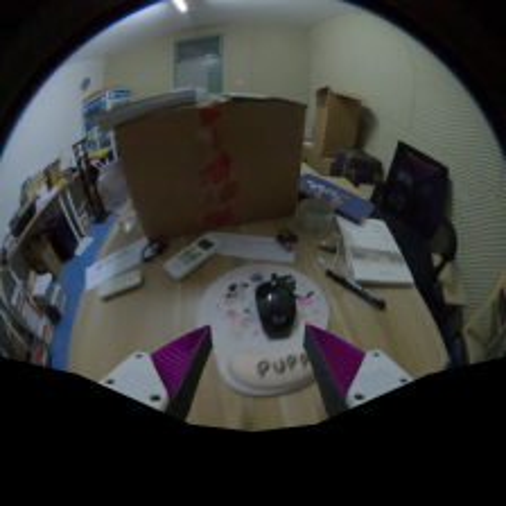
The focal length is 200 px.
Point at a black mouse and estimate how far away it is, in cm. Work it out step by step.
Pixel: (276, 306)
Edges: (258, 309), (294, 309)
Apparent size = 294 - 258 = 36 px
Actual size ≈ 5.6 cm
Distance from the camera = focal length · actual size / apparent size = 200 · 5.6 / 36 = 31.1 cm
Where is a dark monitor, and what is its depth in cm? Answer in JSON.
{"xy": [414, 188], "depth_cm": 86.4}
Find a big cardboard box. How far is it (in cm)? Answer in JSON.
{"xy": [204, 166], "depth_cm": 38.1}
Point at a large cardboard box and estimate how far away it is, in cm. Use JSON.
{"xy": [337, 114], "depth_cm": 148.7}
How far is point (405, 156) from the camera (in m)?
0.85
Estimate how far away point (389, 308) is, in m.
0.32
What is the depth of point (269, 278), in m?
0.38
